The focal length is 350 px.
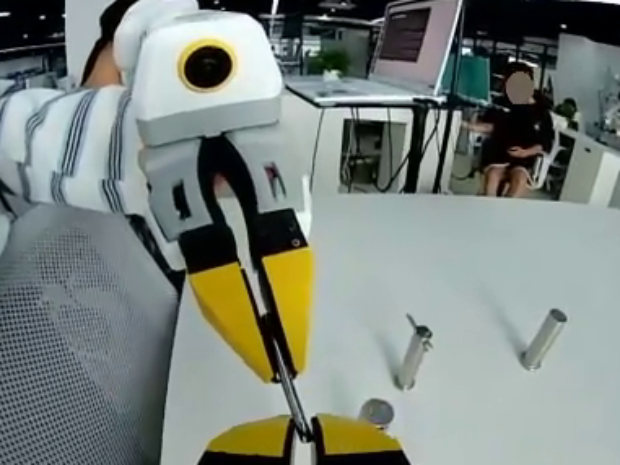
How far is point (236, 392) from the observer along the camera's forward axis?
9.68 inches

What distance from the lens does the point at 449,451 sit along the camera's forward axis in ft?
0.67

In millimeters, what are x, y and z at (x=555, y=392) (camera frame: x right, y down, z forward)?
(240, 144, 242)

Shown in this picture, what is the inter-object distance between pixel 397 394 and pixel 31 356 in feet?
0.91

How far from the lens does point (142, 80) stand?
0.14m

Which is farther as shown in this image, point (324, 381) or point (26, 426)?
point (324, 381)

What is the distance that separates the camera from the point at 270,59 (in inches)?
5.94

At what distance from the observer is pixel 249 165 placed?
16.3 centimetres

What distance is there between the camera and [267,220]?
0.14 metres

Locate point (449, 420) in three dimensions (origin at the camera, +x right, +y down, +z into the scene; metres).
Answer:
(0.114, 0.145, 0.228)

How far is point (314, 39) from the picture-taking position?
4.58m

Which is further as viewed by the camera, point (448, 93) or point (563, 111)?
point (563, 111)

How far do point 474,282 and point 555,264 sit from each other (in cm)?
19.5

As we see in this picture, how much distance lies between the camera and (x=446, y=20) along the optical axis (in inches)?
21.82

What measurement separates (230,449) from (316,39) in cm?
538.8

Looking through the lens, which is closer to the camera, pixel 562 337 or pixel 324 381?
pixel 324 381

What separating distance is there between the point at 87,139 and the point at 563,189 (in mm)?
3769
